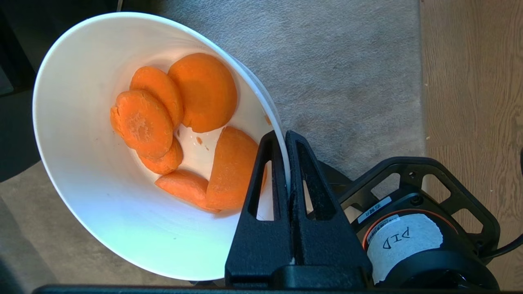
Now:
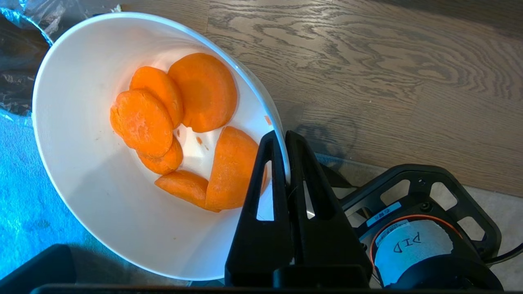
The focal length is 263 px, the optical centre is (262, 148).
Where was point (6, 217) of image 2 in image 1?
out of view
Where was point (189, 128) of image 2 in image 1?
moved
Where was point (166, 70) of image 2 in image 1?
moved
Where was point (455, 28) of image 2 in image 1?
out of view
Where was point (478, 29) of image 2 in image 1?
out of view
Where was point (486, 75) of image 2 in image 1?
out of view
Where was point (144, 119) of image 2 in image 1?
moved
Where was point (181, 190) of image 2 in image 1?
moved
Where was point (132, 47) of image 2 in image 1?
moved
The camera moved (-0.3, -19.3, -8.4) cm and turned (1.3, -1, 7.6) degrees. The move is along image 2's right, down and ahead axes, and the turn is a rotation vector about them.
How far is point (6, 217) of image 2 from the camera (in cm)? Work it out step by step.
In image 1: out of view, so can't triangulate
Estimated depth: about 99.9 cm
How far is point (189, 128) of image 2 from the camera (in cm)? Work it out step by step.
In image 1: it moved, so can't triangulate
Estimated depth: about 15.6 cm
